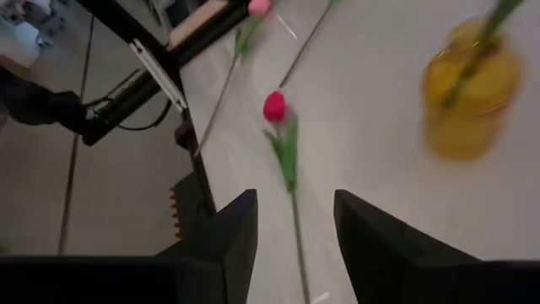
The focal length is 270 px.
**Question:** In this picture, how far from the camera is the spot at (x=305, y=228), in cm?
**Answer:** 31.2cm.

**Question:** Find the difference in distance from the camera, the spot at (x=386, y=55) versus the spot at (x=317, y=260). Report lengths in cm.
**Answer:** 7.7cm.

**Question:** For this image, is the camera closer to the spot at (x=19, y=229) or not, when compared with the spot at (x=51, y=48)?
**Answer:** Yes.

**Question:** Depth reading at the spot at (x=437, y=62), in cm?
**Answer:** 20.9cm.

